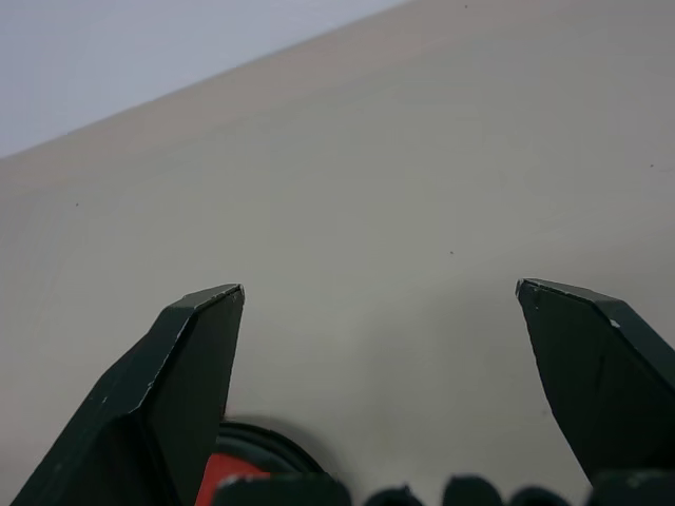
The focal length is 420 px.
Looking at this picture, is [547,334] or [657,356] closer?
[657,356]

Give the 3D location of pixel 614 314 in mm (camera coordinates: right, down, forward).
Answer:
(49, 11, 72)

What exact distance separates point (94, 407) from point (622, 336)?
0.268 ft

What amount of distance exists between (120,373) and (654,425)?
0.080m

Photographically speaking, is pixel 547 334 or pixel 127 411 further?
pixel 547 334

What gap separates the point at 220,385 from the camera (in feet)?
0.274

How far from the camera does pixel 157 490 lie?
62 millimetres

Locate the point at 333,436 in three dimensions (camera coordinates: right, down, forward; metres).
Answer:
(0.001, 0.079, 0.177)

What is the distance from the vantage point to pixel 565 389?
81 millimetres

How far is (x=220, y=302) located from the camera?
0.087 metres

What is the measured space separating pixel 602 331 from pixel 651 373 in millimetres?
10

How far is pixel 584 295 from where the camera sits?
8.0 centimetres

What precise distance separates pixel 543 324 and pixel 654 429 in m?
0.031

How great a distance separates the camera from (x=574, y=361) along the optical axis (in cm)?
7.9

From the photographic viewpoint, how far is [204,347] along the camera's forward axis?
0.245 ft

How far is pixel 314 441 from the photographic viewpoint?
0.179m

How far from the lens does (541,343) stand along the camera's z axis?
91 millimetres

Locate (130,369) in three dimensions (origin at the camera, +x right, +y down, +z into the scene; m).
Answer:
(-0.030, 0.018, 0.062)
